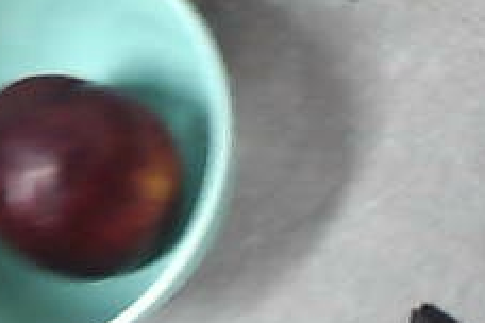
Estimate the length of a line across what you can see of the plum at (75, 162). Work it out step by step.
Physical span ≈ 5.3 cm
Edge pixels: (43, 265), (99, 87)
Apparent span = √((99 − 43)² + (265 − 87)²) = 187 px
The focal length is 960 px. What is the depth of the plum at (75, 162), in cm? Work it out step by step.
Depth = focal length × physical span / apparent span = 960 × 5.3 / 187 = 27.2 cm
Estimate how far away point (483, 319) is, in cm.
26.6
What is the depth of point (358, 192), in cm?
28.9
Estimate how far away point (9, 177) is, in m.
0.262
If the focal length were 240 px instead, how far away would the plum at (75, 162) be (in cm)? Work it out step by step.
Depth = focal length × physical span / apparent span = 240 × 5.3 / 187 = 6.8 cm
